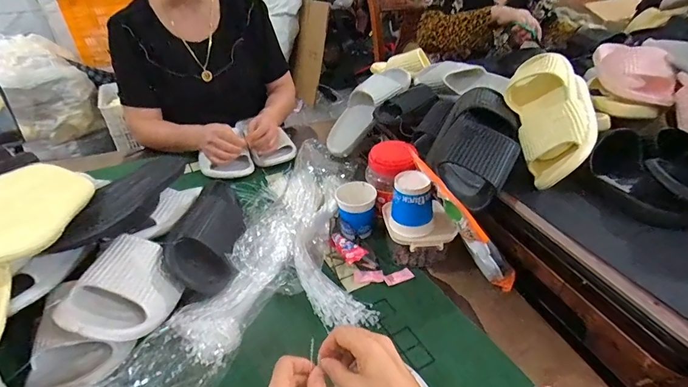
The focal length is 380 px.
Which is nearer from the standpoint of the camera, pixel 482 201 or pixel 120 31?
pixel 482 201

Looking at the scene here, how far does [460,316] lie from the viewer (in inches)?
20.82

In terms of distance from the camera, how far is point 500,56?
4.347 ft

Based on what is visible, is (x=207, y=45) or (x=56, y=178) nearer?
(x=56, y=178)

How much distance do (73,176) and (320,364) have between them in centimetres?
44.2

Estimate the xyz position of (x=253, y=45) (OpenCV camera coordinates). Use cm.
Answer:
(-25.0, -40.8, 105.0)

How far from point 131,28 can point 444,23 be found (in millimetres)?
876

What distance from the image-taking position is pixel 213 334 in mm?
461

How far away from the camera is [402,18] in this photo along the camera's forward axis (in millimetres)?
1668

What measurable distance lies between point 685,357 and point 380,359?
0.318m

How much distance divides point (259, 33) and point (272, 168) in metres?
0.408

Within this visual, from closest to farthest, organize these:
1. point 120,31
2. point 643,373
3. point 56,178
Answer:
1. point 643,373
2. point 56,178
3. point 120,31

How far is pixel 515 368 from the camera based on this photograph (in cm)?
47.1

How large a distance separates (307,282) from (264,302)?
0.218 ft

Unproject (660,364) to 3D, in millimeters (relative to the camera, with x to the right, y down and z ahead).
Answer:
(345, 186, 413)

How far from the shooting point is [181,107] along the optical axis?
1.055m

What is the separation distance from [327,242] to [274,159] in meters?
0.360

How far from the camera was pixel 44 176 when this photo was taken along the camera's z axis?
51.9cm

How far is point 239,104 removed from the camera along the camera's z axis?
3.524 ft

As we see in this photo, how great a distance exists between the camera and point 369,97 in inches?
35.10

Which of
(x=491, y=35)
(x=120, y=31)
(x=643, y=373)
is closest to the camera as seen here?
(x=643, y=373)

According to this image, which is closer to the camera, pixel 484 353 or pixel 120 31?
pixel 484 353

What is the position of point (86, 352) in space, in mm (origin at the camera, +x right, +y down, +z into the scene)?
(-327, 202, 481)
